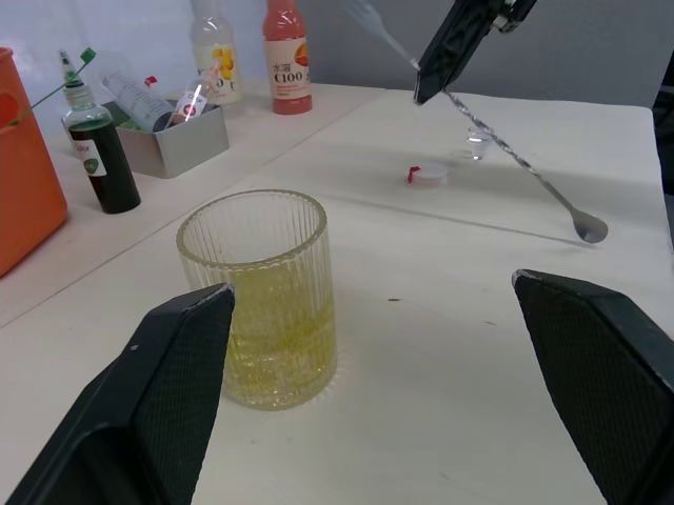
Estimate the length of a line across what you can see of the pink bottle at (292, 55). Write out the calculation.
True size ≈ 6.1 cm
Endpoints: (267, 59), (308, 54)
Size in pixels = √((308 - 267)² + (59 - 54)²) = 41 px
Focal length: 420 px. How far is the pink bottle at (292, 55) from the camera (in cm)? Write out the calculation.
Distance from the camera = focal length · true size / size in pixels = 420 · 6.1 / 41 = 62.5 cm
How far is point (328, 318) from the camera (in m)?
0.21
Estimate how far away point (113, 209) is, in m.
0.41
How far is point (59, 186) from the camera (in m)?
0.38
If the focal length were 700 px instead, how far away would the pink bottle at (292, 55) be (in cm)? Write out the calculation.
Distance from the camera = focal length · true size / size in pixels = 700 · 6.1 / 41 = 104.1 cm
